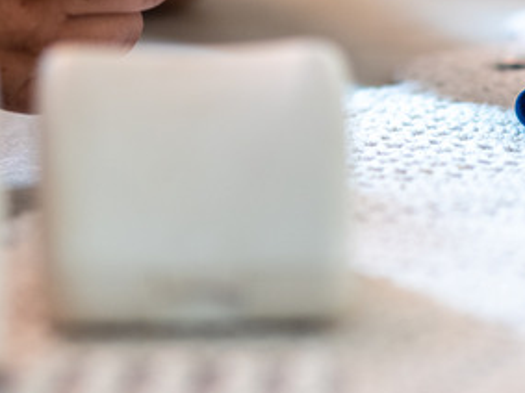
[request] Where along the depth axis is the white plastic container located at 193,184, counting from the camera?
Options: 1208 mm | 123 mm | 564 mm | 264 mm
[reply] 564 mm
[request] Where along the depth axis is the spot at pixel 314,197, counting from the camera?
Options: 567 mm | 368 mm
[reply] 567 mm
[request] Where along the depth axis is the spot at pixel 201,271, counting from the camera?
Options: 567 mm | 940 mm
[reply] 567 mm
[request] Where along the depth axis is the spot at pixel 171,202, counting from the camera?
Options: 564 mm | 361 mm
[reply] 564 mm
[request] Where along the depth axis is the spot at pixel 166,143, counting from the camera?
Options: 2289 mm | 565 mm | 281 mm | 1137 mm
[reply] 565 mm
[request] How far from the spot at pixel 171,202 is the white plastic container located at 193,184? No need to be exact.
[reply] 7 mm
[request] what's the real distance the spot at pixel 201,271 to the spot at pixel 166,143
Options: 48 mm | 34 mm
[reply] 34 mm
